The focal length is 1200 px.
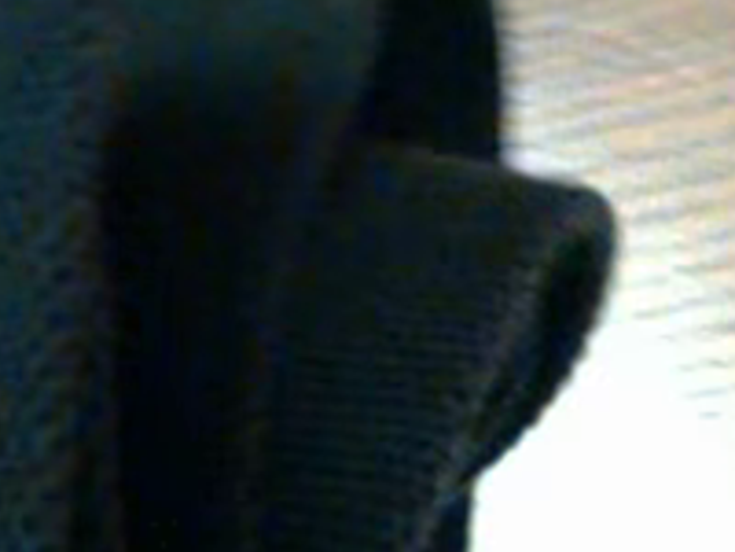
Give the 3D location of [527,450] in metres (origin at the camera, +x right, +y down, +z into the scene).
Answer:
(0.025, 0.029, 0.211)

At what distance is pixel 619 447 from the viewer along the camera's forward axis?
8.28 inches

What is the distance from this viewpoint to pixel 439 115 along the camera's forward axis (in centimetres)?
17.4

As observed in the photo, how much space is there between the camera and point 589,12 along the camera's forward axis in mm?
175

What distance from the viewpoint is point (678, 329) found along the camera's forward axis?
0.654 feet

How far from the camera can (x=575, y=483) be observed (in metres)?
0.214

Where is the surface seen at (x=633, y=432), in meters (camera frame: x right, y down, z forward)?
(0.042, 0.025, 0.209)

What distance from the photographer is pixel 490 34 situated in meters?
0.172

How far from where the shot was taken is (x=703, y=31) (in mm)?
177

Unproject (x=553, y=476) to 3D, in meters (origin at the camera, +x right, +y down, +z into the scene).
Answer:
(0.030, 0.034, 0.214)

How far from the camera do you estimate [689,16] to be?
17.6 cm

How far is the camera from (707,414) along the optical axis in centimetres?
20.7
